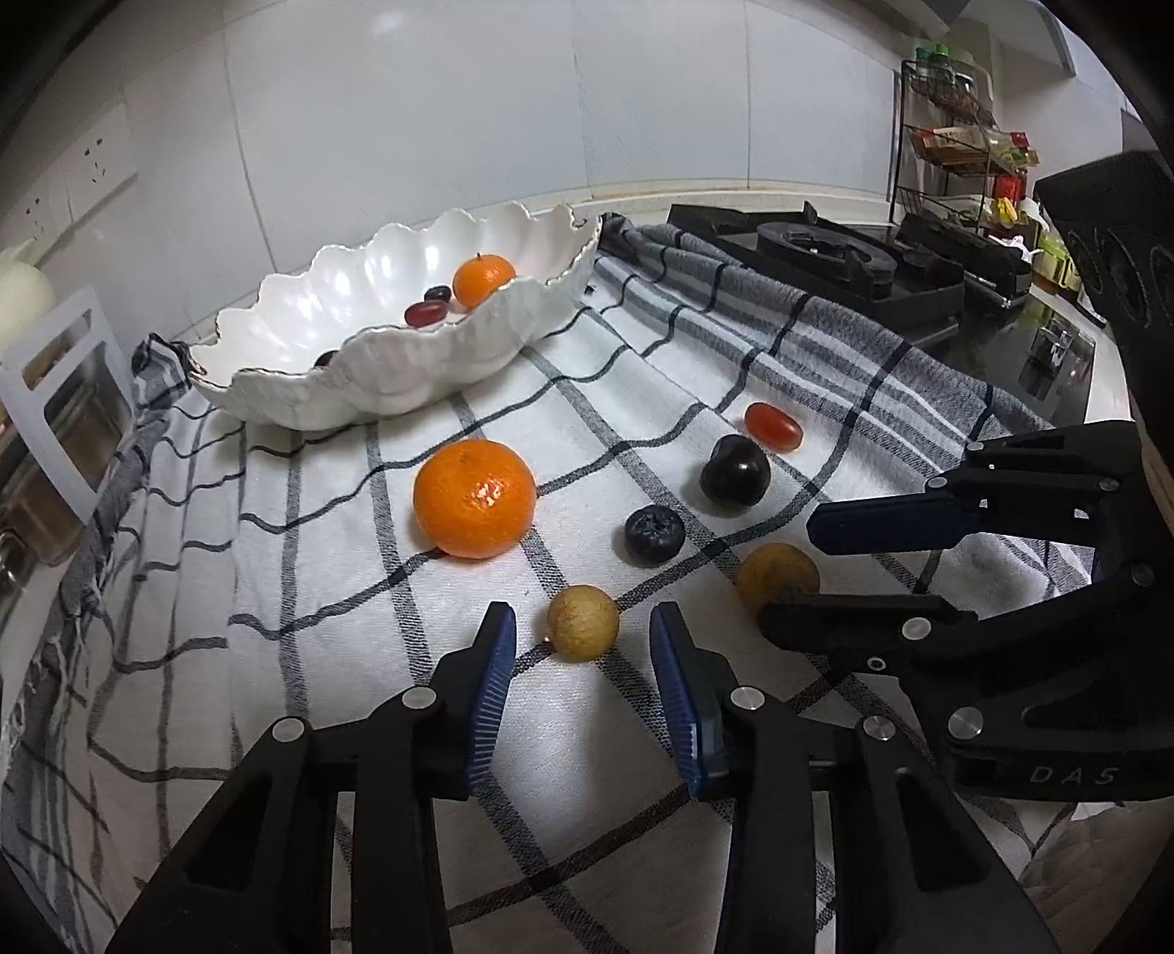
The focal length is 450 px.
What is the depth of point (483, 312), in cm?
17.3
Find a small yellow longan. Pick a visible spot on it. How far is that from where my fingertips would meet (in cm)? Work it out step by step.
Where the fingertips would meet: pixel (580, 615), depth ≈ 13.1 cm
Small yellow longan: pixel (584, 622), depth ≈ 12.6 cm
Ahead = object depth - fingertip depth = 12.6 - 13.1 = -0.5 cm
Right of the fingertips ≈ 0.1 cm
Down from the fingertips ≈ 0.1 cm
Total distance = sqrt(ahead^2 + right^2 + down^2) = sqrt((-0.5)^2 + 0.1^2 + 0.1^2) = 0.5 cm
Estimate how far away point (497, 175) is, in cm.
36.4
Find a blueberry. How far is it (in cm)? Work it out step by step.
Location: (655, 536)
Edges: (626, 550), (682, 519)
Size in the image = sqrt((682 - 626)^2 + (550 - 519)^2) = 64 px
True size ≈ 2.2 cm
Distance = focal length * true size / size in the image = 450 * 2.2 / 64 = 15.5 cm
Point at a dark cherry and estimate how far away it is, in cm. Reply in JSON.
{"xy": [734, 470], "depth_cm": 15.9}
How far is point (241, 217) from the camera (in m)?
0.26
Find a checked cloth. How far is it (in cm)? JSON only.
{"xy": [353, 588], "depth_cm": 15.8}
